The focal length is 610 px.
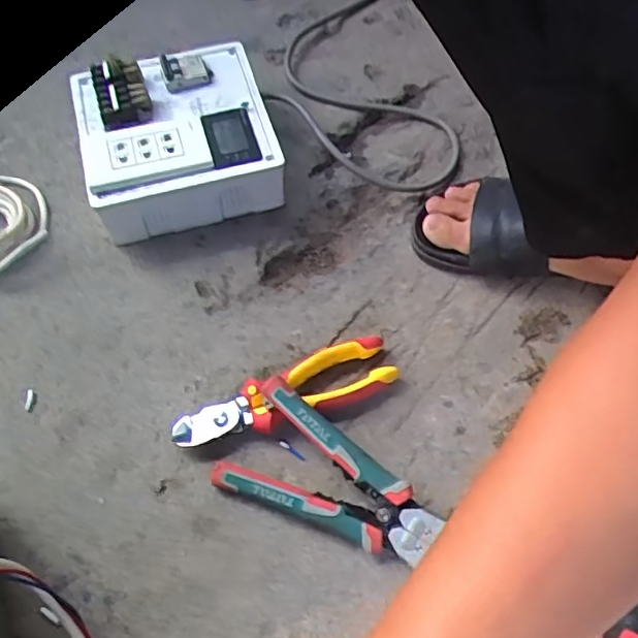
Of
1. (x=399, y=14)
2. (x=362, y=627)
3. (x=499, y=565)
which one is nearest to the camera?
(x=499, y=565)

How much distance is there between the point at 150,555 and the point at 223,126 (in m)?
0.431

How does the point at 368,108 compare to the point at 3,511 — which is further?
the point at 368,108

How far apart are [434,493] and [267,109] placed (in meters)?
0.480

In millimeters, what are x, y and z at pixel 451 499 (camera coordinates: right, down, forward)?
(113, 154, 523)

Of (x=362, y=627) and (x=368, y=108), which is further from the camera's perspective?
(x=368, y=108)

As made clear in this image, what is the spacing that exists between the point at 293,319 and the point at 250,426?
0.400 ft

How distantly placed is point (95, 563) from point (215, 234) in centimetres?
34.6

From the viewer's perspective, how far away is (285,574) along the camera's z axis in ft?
1.623

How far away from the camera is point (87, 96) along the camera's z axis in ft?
2.300

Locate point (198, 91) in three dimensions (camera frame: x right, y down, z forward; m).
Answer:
(-0.135, -0.256, 0.687)

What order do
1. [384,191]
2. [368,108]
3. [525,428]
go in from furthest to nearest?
[368,108] → [384,191] → [525,428]

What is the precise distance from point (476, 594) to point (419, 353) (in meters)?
0.360

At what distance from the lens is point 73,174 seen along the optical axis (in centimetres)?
71.4

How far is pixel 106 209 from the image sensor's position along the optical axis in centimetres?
60.6

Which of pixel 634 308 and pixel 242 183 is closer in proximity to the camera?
pixel 634 308

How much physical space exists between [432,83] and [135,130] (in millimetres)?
389

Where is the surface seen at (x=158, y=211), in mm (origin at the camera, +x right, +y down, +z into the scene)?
(-164, -110, 624)

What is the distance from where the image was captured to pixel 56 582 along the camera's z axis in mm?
493

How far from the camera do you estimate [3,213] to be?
0.672m

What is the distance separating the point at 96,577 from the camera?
1.620ft

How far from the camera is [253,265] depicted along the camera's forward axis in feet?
2.108

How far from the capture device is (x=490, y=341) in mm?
596
